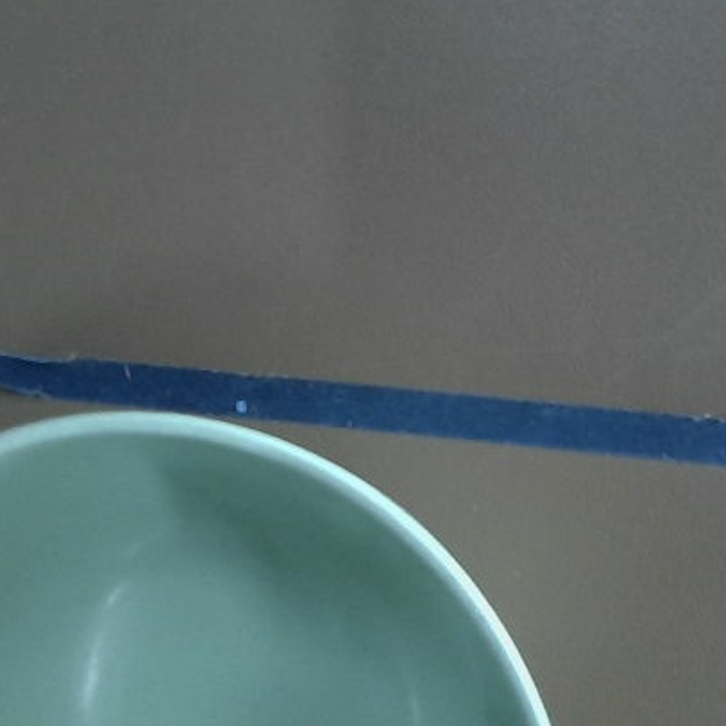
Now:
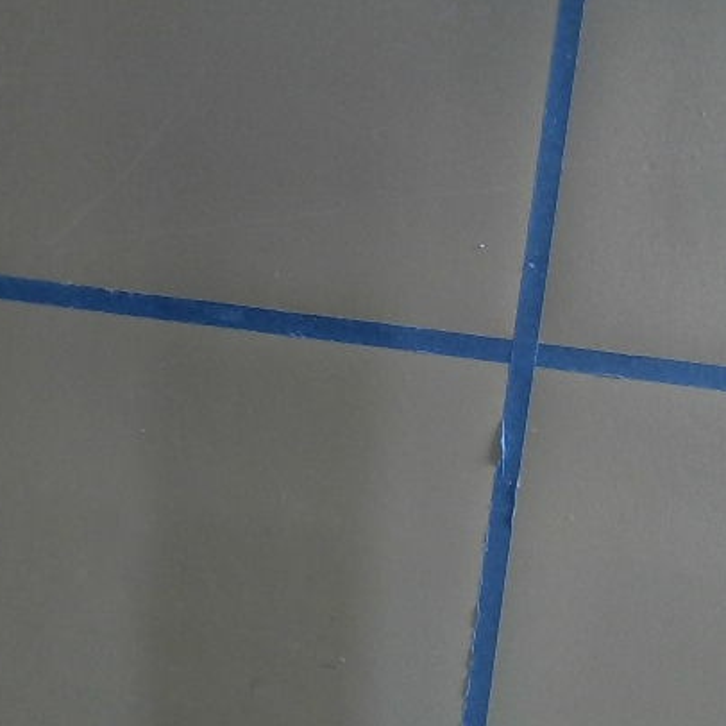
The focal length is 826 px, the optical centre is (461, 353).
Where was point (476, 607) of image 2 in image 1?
out of view
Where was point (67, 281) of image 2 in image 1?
[708, 414]
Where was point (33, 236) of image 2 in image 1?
[639, 331]
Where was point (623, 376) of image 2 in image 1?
out of view
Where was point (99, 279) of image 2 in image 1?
out of view
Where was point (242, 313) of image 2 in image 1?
out of view
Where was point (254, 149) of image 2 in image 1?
out of view
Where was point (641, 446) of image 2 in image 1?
out of view
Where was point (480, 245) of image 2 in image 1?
out of view
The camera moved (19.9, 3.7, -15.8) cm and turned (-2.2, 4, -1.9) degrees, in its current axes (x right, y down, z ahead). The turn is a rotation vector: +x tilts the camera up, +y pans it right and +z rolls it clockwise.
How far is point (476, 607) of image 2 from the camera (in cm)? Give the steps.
Same point in image 1: out of view, so can't triangulate
Estimated depth ≈ 33.8 cm
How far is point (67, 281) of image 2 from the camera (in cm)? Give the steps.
Same point in image 1: (708, 414)
Lens distortion: small
With the camera's turn undone = (708, 414) rotated by (2.2, -4, 1.9) degrees = (644, 388)
Shift in x = 644 - 67 = 577 px
Pixels from centre = 644 - 461 = 183 px
Depth = (focal length * move right - pixels from centre * move ahead) / shift = (826 * 19.9 - 183 * (-15.8)) / 577 = (16437.4 - (-2891.4)) / 577 = 19328.8 / 577 = 33.5 cm
